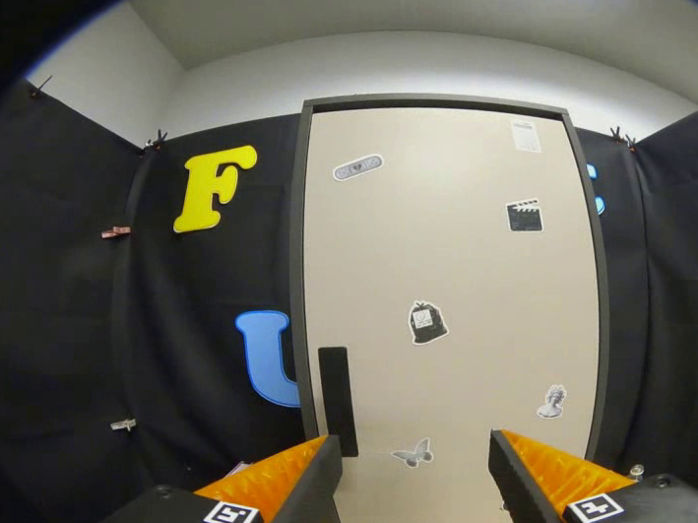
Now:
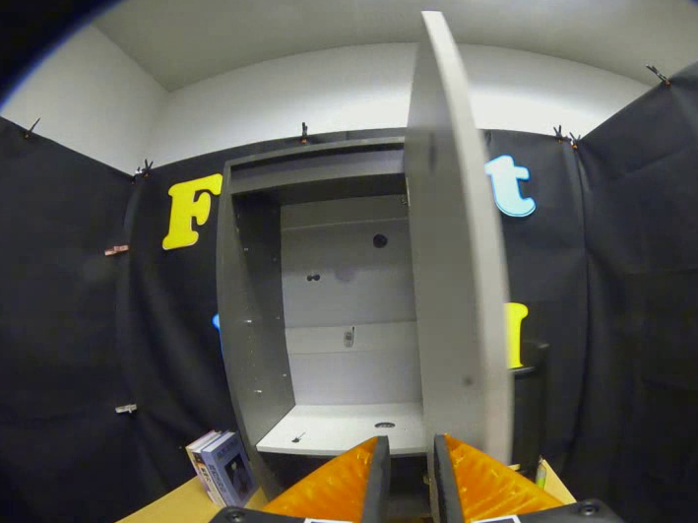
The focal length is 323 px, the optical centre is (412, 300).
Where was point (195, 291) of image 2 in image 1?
[211, 283]
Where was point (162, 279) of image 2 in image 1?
[170, 268]
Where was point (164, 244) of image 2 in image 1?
[176, 226]
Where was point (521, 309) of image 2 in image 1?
hidden
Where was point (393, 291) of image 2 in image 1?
hidden
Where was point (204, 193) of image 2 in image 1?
[230, 167]
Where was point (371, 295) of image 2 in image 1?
hidden
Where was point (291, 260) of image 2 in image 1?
hidden
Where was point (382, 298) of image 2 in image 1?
hidden
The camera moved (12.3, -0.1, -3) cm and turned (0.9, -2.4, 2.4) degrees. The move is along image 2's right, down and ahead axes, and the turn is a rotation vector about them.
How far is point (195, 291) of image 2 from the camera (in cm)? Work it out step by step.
In image 1: (211, 283)
Lens distortion: too large to triangulate
Depth ≈ 82.9 cm
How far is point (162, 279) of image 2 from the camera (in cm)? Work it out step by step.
In image 1: (170, 268)
Lens distortion: too large to triangulate
Depth ≈ 81.0 cm
